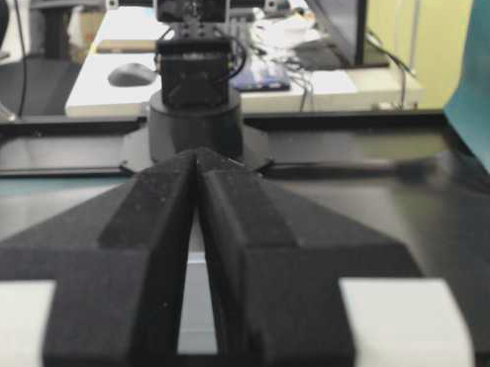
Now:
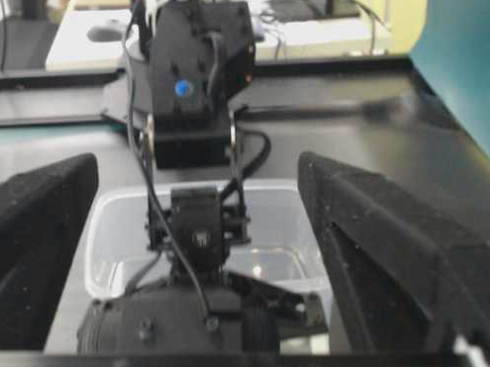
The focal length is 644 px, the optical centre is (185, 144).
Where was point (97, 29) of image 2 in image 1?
[119, 73]
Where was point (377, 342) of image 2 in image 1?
on the gripper
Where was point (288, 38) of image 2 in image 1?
[314, 87]
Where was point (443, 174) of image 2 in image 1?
[485, 245]
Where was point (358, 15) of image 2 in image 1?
[388, 65]
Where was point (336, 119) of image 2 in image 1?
[367, 179]
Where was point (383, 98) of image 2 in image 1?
[417, 157]
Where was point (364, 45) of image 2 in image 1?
[394, 98]
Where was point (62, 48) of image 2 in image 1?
[83, 93]
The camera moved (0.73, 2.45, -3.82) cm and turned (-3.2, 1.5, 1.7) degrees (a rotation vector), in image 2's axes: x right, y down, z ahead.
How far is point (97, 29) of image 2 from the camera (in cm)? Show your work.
Match in image 1: (119, 73)
Lens distortion: small
Without the rotation = (119, 73) rotated by (3.2, -1.5, -1.7) degrees = (99, 38)
Parallax in y = 38 - 29 = 9 px, too small to triangulate
Depth by eye ~ 125.9 cm
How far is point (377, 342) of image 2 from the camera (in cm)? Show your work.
Match in image 1: it moves with the camera, so can't triangulate
Depth by eye ~ 11.7 cm
